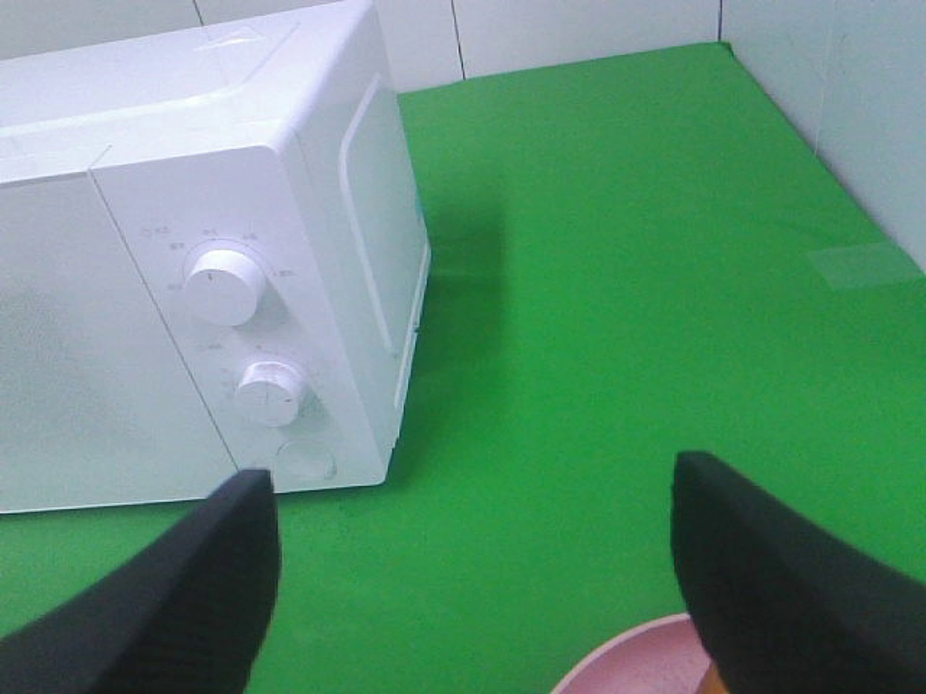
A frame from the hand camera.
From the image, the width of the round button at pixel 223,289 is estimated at 3cm.
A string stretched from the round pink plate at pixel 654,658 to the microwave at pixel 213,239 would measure 29cm.
